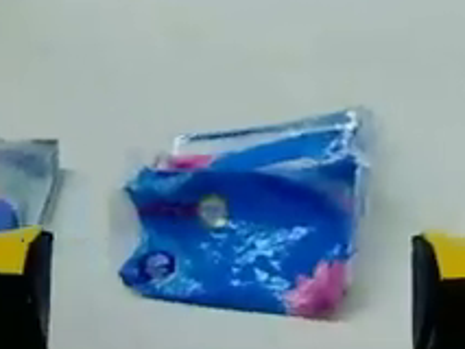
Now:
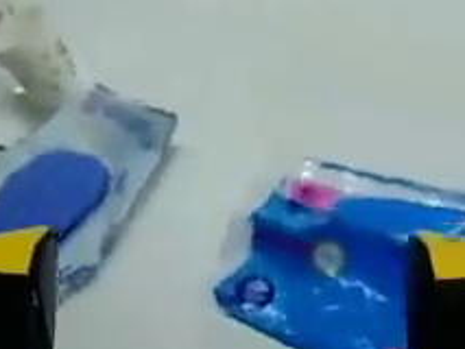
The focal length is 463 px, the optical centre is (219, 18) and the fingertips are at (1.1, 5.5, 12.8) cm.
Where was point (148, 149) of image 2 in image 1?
[40, 177]
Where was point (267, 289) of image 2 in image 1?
[167, 260]
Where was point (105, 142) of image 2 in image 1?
[3, 184]
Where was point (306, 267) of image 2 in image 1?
[195, 226]
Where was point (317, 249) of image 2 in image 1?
[200, 206]
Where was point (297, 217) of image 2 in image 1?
[169, 180]
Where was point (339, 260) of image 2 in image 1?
[222, 209]
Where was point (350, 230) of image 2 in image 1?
[219, 176]
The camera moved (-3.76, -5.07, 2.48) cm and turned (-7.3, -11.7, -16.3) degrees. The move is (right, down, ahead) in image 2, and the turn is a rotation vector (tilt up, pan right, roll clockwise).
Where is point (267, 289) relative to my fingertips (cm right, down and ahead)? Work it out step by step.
Same point in image 1: (167, 260)
Lens distortion: too large to triangulate
Depth by eye ≈ 21.3 cm
Right of the camera ≈ 2.5 cm
Down from the camera ≈ 14.3 cm
Offset = (right, down, depth) − fingertips = (2.5, 14.3, 21.3) − (1.1, 5.5, 12.8) = (1.4, 8.8, 8.5) cm
Between the fingers? no
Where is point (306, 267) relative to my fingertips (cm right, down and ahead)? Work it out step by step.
Same point in image 1: (195, 226)
Lens distortion: too large to triangulate
Depth by eye ≈ 21.4 cm
Right of the camera ≈ 4.6 cm
Down from the camera ≈ 13.0 cm
Offset = (right, down, depth) − fingertips = (4.6, 13.0, 21.4) − (1.1, 5.5, 12.8) = (3.5, 7.5, 8.6) cm
Between the fingers? no
